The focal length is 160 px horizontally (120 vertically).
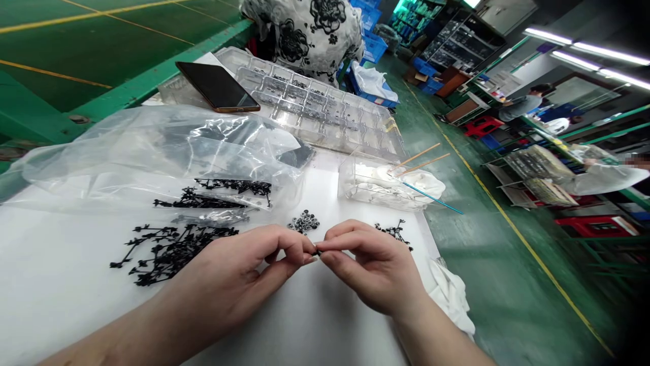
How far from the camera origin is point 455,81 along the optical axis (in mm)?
3607

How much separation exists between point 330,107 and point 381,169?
11.99 inches

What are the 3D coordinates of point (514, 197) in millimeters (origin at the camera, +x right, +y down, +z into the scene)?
(3539, 364, 2881)

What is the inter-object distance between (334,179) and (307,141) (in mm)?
132

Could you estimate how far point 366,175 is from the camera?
336 millimetres

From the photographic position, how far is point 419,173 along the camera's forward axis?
0.35 meters

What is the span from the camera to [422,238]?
1.069ft

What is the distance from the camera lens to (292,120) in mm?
378

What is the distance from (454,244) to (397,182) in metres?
1.83

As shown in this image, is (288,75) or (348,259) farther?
(288,75)

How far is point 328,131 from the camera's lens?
0.43 meters

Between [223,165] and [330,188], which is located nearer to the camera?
[223,165]

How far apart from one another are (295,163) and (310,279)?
21.7 cm

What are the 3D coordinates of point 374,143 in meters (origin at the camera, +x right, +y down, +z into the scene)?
(0.140, -0.142, 0.427)

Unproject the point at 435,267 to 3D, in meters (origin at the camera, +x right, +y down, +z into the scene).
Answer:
(0.203, 0.201, 0.280)

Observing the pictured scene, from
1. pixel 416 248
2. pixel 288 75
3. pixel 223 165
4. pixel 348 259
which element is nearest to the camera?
pixel 348 259

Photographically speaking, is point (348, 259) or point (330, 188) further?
point (330, 188)

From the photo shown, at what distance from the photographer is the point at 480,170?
3.04 meters

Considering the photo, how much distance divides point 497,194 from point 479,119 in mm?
2313

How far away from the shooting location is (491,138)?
161.33 inches

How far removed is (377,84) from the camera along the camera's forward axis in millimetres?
1420

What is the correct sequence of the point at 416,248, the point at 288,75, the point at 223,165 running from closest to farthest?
the point at 223,165 < the point at 416,248 < the point at 288,75

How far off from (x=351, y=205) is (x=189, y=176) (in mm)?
272
